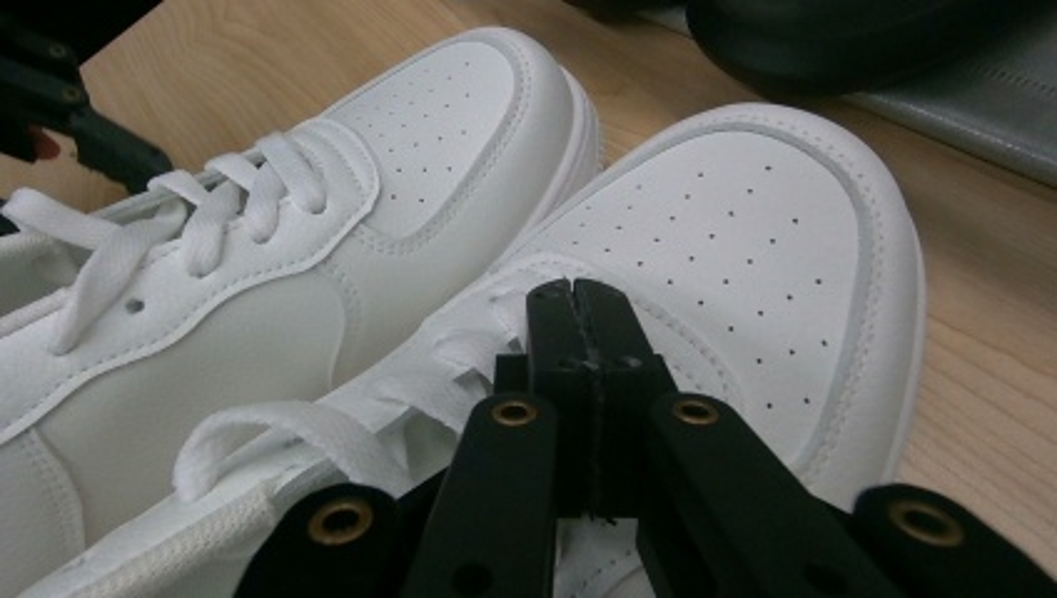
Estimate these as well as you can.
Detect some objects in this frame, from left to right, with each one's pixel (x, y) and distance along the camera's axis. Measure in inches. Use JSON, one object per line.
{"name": "white sneaker", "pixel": [295, 262], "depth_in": 5.4}
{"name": "white sneaker", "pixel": [766, 252], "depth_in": 5.1}
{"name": "black plastic object", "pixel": [771, 46], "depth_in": 6.6}

